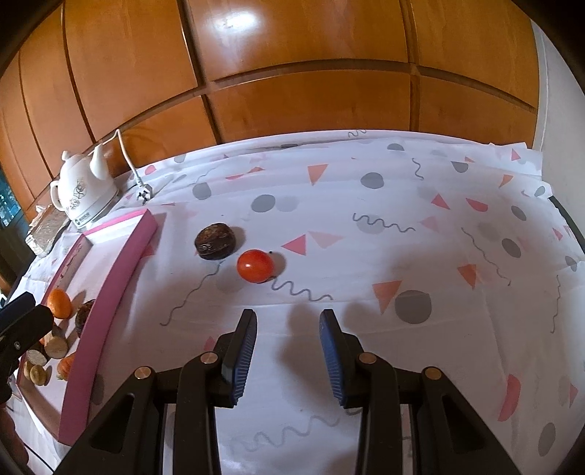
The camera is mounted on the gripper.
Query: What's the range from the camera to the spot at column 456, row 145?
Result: I'd estimate 29.5 cm.
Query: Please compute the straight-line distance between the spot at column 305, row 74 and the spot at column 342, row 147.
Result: roughly 15.0 cm
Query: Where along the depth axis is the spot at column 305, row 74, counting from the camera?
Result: Roughly 29.4 cm from the viewpoint.
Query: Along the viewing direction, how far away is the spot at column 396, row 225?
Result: Somewhere near 21.0 cm.
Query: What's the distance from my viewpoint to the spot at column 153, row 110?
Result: 34.6 cm, roughly.
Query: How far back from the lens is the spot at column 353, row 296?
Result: Roughly 16.6 cm from the viewpoint.
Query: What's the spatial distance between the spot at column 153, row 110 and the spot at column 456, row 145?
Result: It's about 61.9 cm.
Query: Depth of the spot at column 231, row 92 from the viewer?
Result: Looks like 32.7 cm.
